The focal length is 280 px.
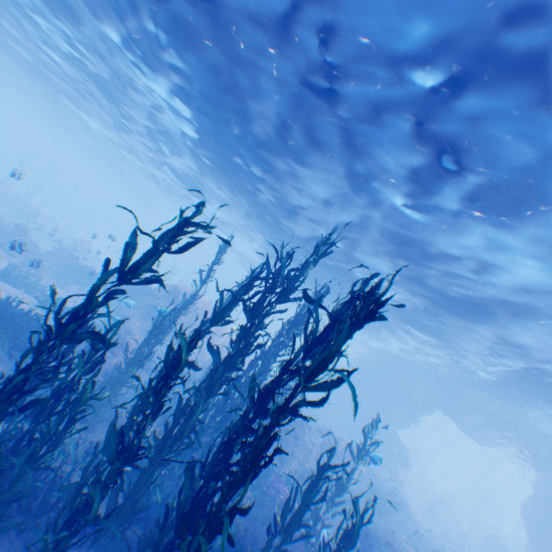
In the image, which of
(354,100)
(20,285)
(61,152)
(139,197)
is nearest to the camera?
(354,100)

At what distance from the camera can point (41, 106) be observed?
36.5 metres

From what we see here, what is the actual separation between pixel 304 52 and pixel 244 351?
795 centimetres

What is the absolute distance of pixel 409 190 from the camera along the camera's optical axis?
928cm

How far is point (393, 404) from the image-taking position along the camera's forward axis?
30.0 meters

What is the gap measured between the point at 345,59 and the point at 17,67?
3698cm

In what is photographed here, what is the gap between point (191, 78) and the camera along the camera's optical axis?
11.4m

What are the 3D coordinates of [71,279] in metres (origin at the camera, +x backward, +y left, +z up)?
(-20.88, 15.49, -0.29)

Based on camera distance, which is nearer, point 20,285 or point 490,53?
point 490,53

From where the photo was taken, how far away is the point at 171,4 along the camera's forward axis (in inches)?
345

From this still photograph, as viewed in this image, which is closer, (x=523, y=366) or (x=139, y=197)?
(x=523, y=366)

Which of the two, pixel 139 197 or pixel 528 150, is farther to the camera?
pixel 139 197

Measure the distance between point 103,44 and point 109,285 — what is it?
49.1 ft

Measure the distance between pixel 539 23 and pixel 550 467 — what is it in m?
31.5

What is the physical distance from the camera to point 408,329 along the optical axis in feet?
71.6

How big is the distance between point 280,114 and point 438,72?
5.44 metres

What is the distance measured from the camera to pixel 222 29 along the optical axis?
27.5ft

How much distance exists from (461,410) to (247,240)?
27.1m

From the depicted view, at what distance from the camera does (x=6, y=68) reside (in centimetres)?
3034

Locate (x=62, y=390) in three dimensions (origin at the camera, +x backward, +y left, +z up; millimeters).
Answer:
(-5293, 4094, -2192)

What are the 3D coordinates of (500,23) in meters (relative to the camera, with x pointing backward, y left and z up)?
(-4.74, -3.86, 4.33)

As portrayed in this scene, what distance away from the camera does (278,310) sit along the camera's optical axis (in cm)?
665

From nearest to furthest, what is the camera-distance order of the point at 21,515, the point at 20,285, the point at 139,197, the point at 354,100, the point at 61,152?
the point at 21,515, the point at 354,100, the point at 20,285, the point at 139,197, the point at 61,152
